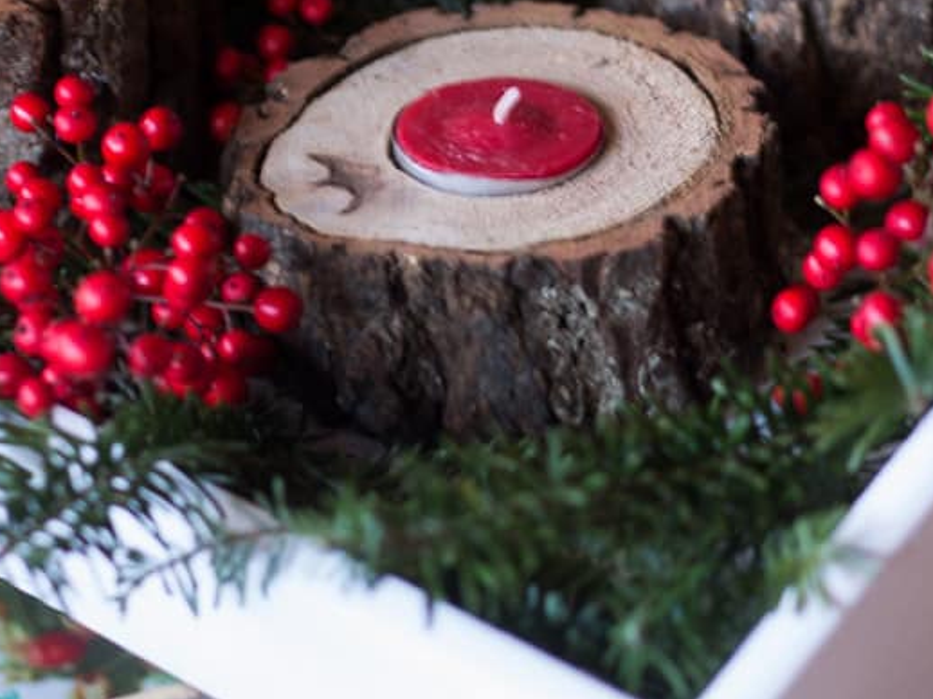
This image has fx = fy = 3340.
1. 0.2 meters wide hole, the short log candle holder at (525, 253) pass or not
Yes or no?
Yes.
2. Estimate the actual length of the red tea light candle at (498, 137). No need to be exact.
Roughly 0.04 meters.
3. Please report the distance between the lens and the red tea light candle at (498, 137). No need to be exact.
Roughly 0.60 meters.
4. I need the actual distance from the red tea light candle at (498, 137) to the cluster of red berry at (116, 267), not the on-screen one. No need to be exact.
Roughly 0.07 meters.
